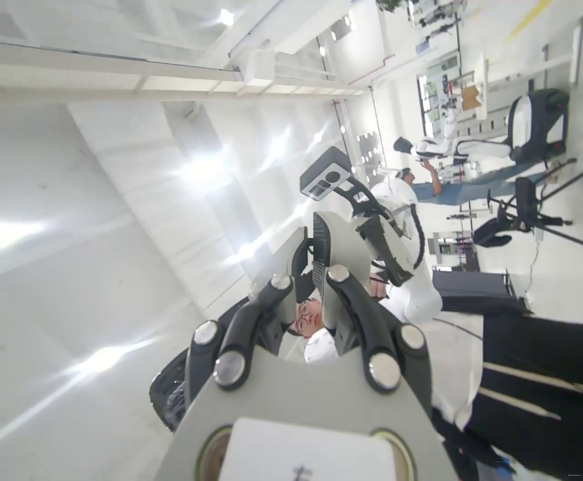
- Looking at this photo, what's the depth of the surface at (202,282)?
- About 15.7 feet.
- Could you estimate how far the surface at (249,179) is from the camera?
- About 17.8 feet.
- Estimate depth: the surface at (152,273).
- About 14.5 feet.
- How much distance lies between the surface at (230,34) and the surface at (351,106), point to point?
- About 15.3 feet.
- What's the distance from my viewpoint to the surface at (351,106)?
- About 25.6 feet.
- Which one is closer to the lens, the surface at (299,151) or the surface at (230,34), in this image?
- The surface at (230,34).
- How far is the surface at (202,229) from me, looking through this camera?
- About 15.9 feet.
